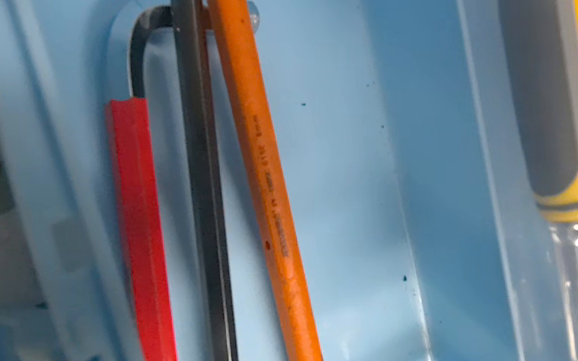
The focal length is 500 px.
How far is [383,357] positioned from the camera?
7.87 inches

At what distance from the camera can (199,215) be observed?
0.15 metres

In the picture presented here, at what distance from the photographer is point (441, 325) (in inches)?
8.22

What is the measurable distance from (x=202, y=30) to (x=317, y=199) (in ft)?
0.22

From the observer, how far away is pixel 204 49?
0.14 metres

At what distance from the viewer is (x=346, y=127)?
0.598 ft

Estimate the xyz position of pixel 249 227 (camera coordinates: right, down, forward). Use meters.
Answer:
(-0.013, 0.014, 0.162)

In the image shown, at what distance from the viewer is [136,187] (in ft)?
0.44

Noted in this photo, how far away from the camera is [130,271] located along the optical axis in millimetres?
137

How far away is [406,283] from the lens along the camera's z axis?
206mm

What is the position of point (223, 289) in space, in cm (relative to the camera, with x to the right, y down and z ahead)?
(-1.9, 3.0, 15.0)

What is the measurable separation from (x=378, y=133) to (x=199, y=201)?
3.14 inches

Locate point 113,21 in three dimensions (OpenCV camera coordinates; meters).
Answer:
(-0.048, -0.040, 0.137)

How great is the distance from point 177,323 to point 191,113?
0.06 meters

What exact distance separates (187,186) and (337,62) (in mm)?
69

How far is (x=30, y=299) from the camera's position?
13.2 centimetres

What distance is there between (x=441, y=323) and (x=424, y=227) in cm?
4.1
